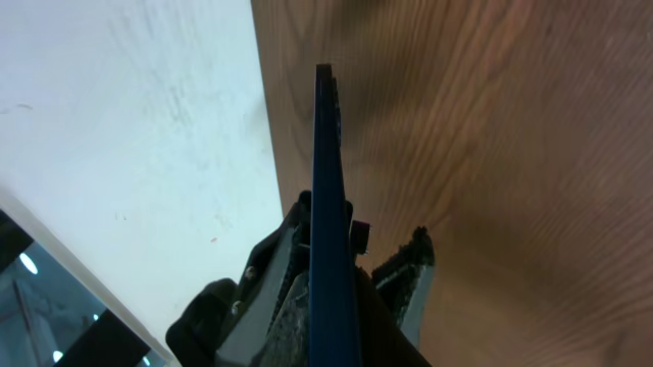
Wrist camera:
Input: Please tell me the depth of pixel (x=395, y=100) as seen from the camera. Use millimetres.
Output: 357 mm.
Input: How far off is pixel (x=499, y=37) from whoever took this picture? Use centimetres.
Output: 25.2 cm.
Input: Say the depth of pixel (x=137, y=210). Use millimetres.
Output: 491 mm.
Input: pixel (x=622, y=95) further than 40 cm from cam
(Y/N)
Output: N.
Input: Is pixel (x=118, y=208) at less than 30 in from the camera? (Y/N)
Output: Y.
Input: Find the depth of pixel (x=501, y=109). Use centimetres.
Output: 27.9 cm.
